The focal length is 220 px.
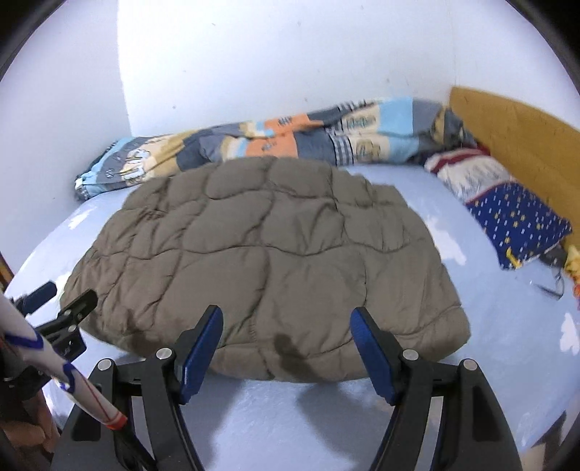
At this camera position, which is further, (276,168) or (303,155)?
(303,155)

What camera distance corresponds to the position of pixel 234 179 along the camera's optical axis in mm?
292

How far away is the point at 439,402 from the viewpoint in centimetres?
15.6

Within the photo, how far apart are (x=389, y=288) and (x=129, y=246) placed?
1.055ft

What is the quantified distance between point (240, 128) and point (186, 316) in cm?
75.3

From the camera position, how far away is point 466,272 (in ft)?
0.964

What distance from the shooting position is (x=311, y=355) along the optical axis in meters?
0.169

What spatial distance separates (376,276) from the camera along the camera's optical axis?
20.6 cm

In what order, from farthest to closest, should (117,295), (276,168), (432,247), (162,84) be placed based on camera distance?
(162,84) > (276,168) > (432,247) > (117,295)

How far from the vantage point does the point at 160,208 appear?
0.302m

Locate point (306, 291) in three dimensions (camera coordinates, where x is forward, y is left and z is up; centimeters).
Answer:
(19.2, -1.7, -3.7)

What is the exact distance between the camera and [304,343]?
171 mm

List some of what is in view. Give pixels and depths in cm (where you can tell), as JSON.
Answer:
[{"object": "starry navy pillow", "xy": [518, 225]}, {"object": "brown quilted jacket", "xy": [268, 265], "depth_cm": 20.9}, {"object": "wooden headboard", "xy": [515, 134]}, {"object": "light blue bedsheet", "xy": [508, 326]}, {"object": "rolled patchwork blanket", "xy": [261, 141], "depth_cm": 67.4}]

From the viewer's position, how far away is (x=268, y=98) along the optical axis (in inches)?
36.96

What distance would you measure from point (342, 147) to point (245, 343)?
63.6 centimetres

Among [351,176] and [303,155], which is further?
[303,155]

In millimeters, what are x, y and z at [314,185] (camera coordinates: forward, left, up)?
(291, -37, 86)

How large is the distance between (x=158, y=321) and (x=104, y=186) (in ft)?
2.965
